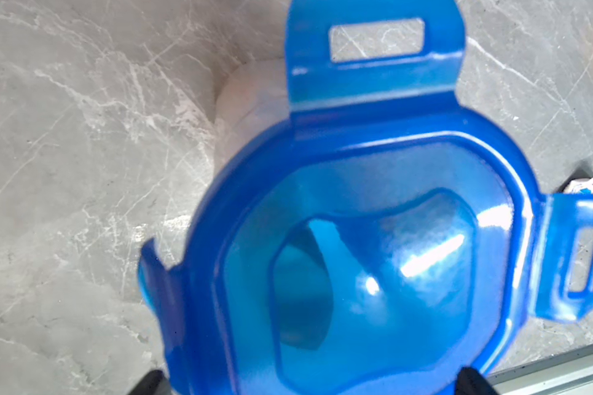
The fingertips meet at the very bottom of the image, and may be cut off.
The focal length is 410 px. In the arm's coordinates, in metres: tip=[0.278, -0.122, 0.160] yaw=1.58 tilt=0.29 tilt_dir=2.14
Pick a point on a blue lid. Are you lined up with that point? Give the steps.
Blue lid: pixel (366, 280)
Where the gripper would land: (315, 391)
Offset right in the image ≈ 0.011 m
Offset up in the image ≈ 0.027 m
Image right, in the arm's axes = (cos(yaw), sin(yaw)) = (cos(1.58), sin(1.58)) = (-0.009, 1.000)
Image up, in the arm's axes = (-sin(yaw), cos(yaw)) = (-1.000, -0.009)
Move = offset right × image right + offset up × image up = 0.011 × (-0.009, 1.000) + 0.027 × (-1.000, -0.009) = (-0.027, 0.011) m
Goal = tip + move = (0.278, -0.122) + (-0.027, 0.011) = (0.251, -0.111) m
Length of the move = √((-0.027)² + 0.011²) = 0.029 m
Lined up (within 0.02 m)? 0.029 ≥ 0.02, so no
